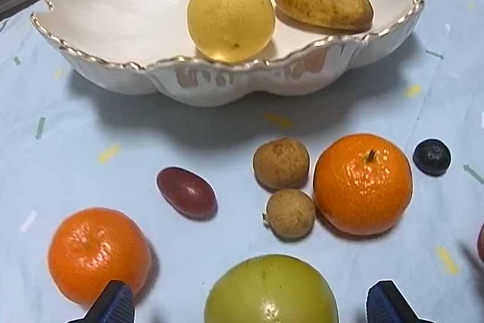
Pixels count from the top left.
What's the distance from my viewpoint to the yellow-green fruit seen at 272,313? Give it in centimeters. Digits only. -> 10.8
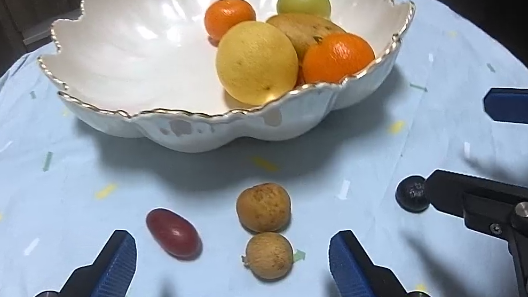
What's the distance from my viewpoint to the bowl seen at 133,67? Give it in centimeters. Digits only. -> 27.6
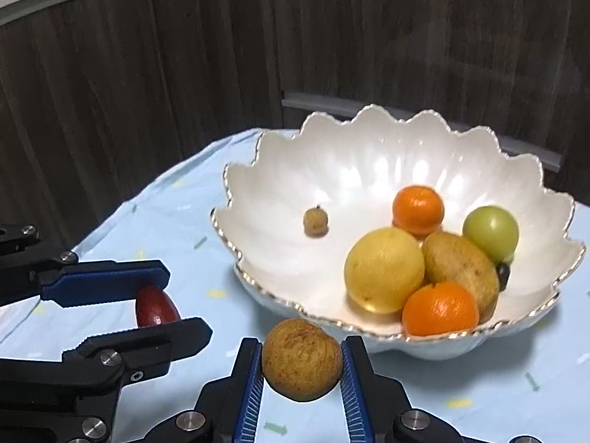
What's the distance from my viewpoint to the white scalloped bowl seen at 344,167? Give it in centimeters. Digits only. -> 37.7
